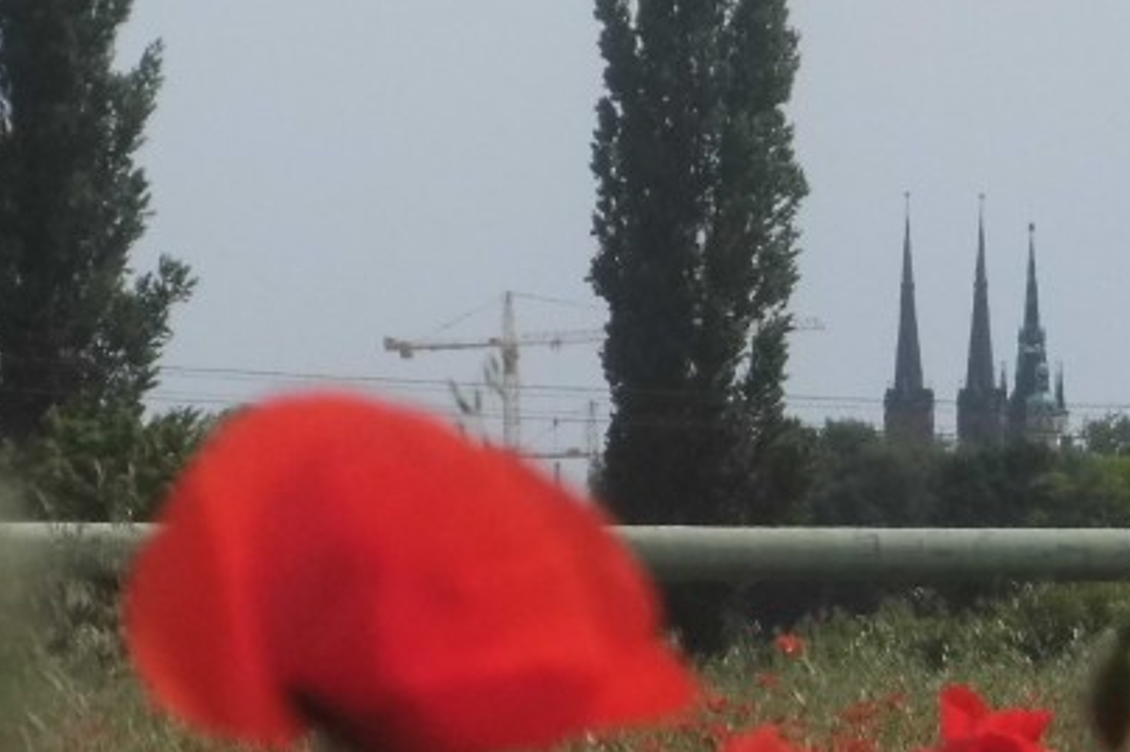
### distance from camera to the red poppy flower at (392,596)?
27.7 in.

